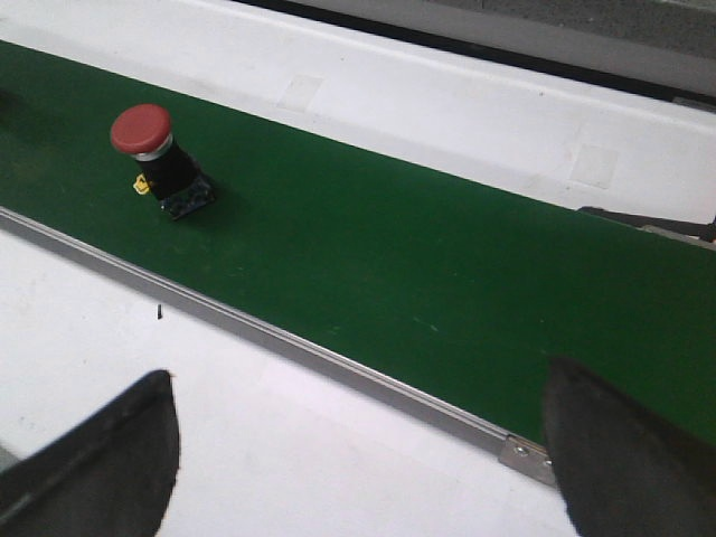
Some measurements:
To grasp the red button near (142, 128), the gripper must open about 0.036 m.
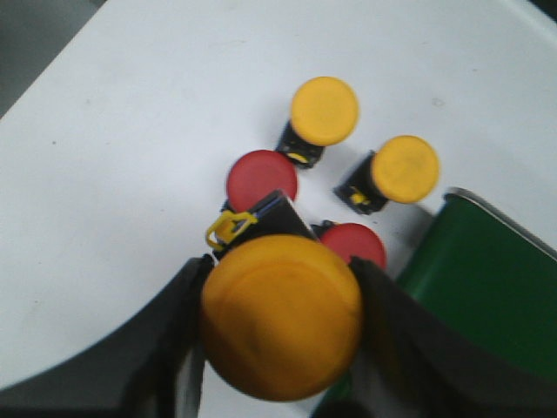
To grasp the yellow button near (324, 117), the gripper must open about 0.036 m.
